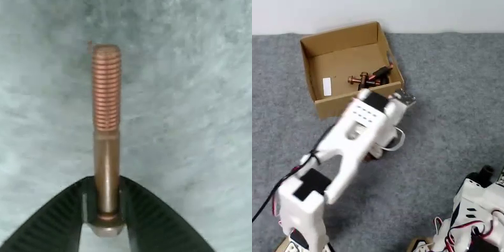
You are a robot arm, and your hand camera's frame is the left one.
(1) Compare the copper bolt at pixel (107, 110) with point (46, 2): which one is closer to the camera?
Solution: copper bolt at pixel (107, 110)
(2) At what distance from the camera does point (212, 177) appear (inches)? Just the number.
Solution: 7.5
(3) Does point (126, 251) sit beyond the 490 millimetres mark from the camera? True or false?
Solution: False
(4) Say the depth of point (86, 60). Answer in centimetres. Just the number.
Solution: 15.0
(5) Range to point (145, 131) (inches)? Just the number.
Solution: 6.7
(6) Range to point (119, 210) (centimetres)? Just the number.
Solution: 12.3
